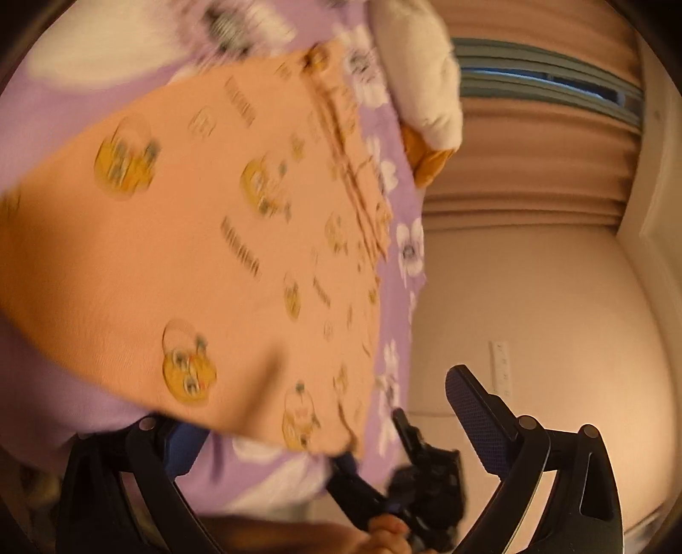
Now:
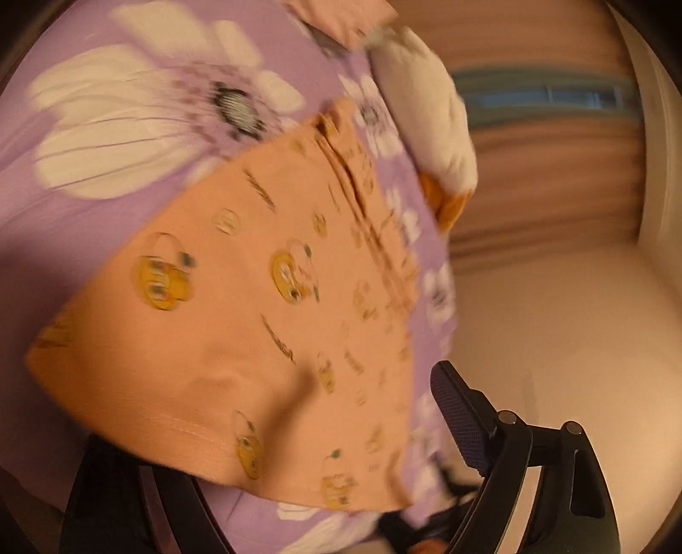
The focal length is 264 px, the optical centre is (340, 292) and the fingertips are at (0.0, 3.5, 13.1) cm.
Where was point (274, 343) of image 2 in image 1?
[237, 251]
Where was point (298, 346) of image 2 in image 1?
[263, 261]
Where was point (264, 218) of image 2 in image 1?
[241, 127]
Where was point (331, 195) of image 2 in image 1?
[313, 124]
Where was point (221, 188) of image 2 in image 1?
[201, 91]
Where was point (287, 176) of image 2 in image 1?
[269, 95]
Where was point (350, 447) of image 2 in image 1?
[314, 383]
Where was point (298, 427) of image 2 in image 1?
[258, 351]
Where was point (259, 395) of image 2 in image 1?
[214, 305]
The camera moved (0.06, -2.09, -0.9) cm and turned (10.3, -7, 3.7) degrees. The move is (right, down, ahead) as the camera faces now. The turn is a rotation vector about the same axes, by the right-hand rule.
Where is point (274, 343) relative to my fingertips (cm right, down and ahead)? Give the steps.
Same point in image 1: (237, 251)
Lens distortion: too large to triangulate
Estimated depth ≈ 13.0 cm
Right of the camera ≈ -3.4 cm
Down from the camera ≈ 2.6 cm
From the fingertips = (right, down, depth) - fingertips = (-3.4, 2.6, 13.0) - (0.0, 3.5, 13.1) = (-3.4, -0.9, -0.1) cm
Between the fingers? maybe
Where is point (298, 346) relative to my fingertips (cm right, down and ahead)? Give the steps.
Same point in image 1: (263, 261)
Lens distortion: too large to triangulate
Estimated depth ≈ 15.0 cm
Right of the camera = (x - centre x) * depth / focal length = (298 - 340) * 15.0 / 264 = -2.4 cm
Down from the camera = (y - centre y) * depth / focal length = (346 - 292) * 15.0 / 264 = 3.1 cm
From the fingertips = (right, down, depth) - fingertips = (-2.4, 3.1, 15.0) - (0.0, 3.5, 13.1) = (-2.4, -0.4, 1.9) cm
Between the fingers? no
